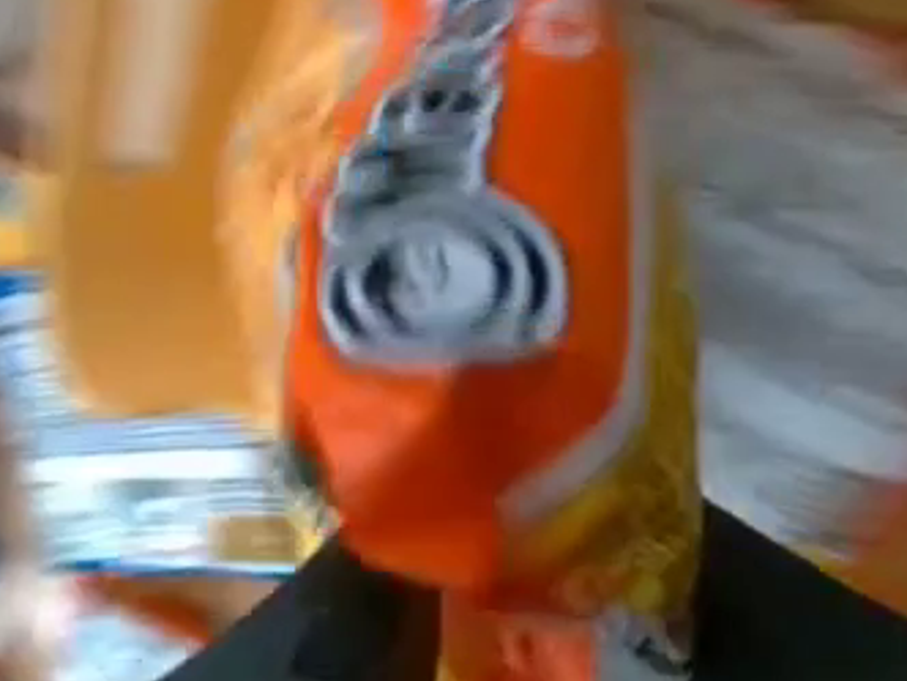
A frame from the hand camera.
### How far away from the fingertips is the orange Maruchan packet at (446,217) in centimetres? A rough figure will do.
5

